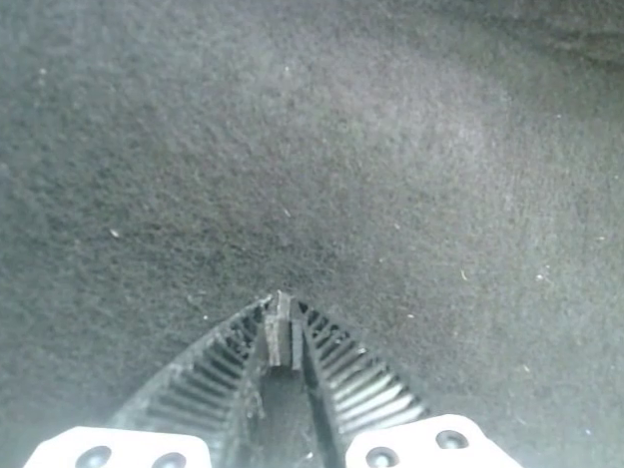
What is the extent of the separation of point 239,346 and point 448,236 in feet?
0.306

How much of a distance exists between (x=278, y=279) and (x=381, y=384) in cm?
6.4

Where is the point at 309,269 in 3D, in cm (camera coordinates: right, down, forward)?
(-0.1, 1.3, 15.7)

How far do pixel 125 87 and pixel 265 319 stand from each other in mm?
85

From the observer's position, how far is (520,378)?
0.174m

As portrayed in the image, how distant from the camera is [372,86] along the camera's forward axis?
6.26 inches

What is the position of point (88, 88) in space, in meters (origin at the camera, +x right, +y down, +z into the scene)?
(-0.067, -0.044, 0.139)

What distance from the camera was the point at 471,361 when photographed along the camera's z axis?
17.1 cm

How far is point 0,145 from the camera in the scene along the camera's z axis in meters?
0.131

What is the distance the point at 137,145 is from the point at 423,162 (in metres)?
0.097

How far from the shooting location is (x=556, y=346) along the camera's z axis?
176 millimetres

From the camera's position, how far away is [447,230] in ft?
0.544

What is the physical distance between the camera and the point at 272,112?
0.500 ft

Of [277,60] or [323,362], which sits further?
[277,60]

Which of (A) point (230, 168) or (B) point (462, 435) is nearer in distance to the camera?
(B) point (462, 435)

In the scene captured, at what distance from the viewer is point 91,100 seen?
140 millimetres

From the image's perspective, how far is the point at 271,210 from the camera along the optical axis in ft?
0.501

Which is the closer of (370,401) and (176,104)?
(370,401)

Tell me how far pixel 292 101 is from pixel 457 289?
9.2 cm

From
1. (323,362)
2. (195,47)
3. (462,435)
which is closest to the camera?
(462,435)

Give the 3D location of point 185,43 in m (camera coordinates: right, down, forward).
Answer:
(-0.040, -0.060, 0.143)

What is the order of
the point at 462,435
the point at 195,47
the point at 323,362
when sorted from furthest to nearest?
1. the point at 195,47
2. the point at 323,362
3. the point at 462,435
